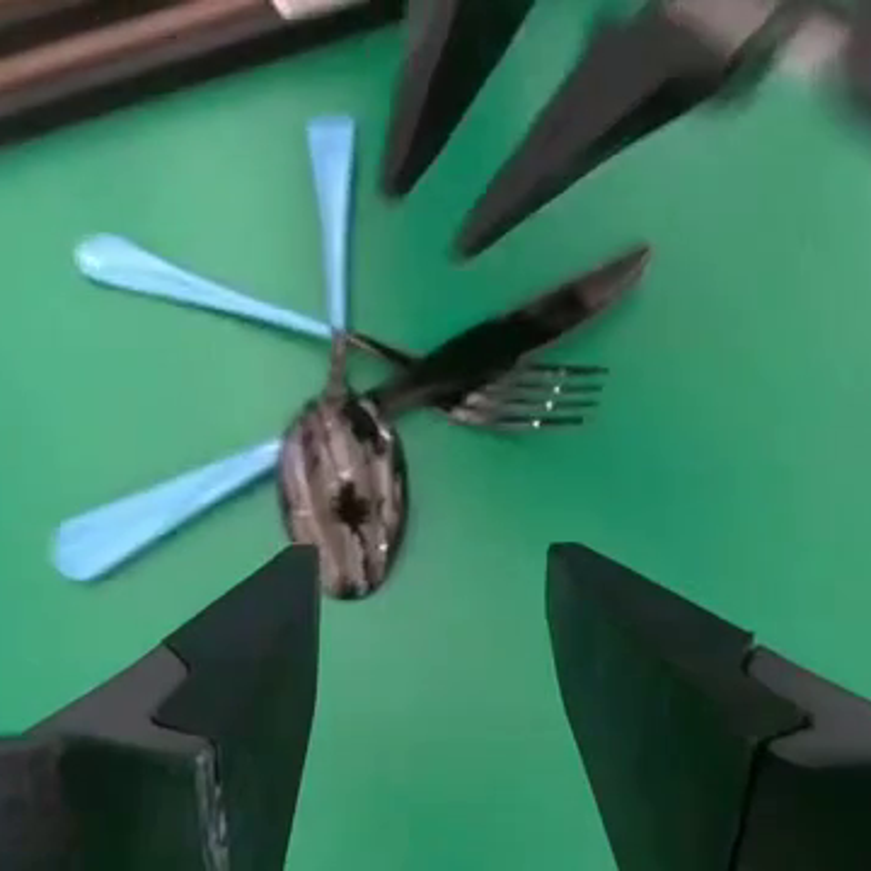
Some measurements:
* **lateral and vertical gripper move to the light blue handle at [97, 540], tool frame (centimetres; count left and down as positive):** +10.2, +6.2
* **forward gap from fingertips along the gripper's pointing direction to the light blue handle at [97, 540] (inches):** 5.3
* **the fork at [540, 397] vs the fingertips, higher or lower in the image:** higher
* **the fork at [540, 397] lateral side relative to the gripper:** right
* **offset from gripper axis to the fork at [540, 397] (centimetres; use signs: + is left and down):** -4.5, +2.1
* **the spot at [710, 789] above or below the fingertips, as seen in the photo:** below
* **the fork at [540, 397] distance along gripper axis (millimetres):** 161
